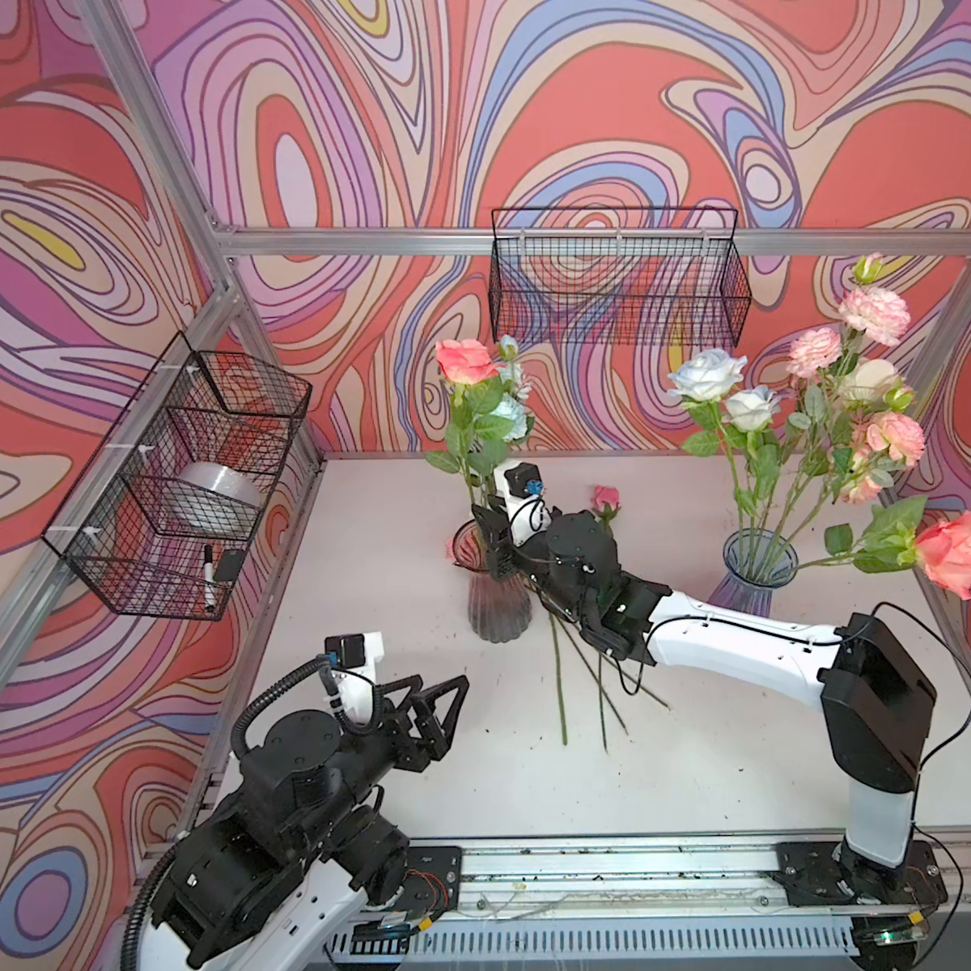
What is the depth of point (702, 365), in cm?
69.9
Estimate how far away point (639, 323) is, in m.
1.062
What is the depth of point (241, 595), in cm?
101.0
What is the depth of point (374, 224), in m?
0.921
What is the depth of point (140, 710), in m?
0.772
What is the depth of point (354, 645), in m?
0.556
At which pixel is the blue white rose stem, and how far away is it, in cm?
(748, 413), 74.4 cm
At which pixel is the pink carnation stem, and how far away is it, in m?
(827, 355), 0.699 m
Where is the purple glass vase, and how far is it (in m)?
(757, 562), 0.846 m
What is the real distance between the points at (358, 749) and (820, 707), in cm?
41.5
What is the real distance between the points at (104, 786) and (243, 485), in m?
0.385
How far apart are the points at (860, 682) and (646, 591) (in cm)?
22.6
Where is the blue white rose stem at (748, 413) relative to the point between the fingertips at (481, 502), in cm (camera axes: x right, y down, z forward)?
33.7, -11.0, -1.4
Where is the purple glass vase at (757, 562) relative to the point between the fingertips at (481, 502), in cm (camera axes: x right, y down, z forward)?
38.1, 8.5, 8.7
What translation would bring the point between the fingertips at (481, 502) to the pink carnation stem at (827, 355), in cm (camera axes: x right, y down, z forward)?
41.7, -17.2, -6.0
